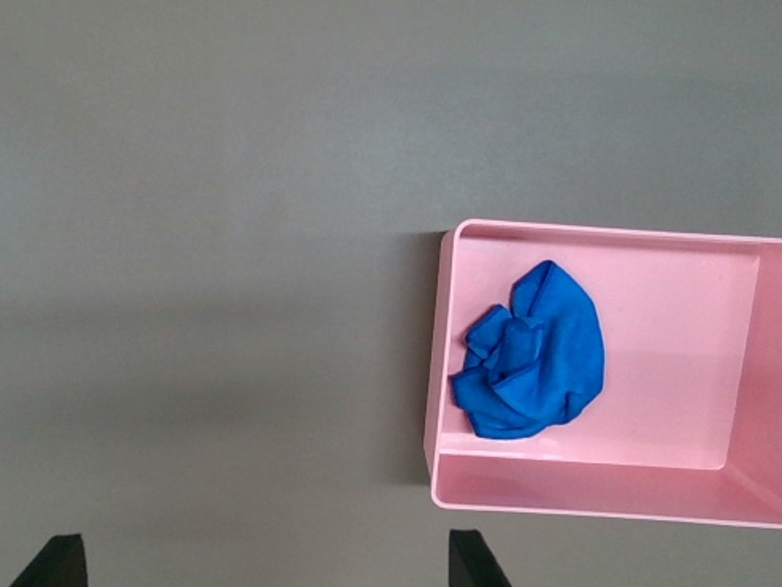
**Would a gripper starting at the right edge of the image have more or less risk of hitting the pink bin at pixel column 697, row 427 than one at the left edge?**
More

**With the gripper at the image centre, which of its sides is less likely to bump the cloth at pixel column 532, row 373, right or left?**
Left

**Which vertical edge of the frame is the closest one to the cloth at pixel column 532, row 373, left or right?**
Right

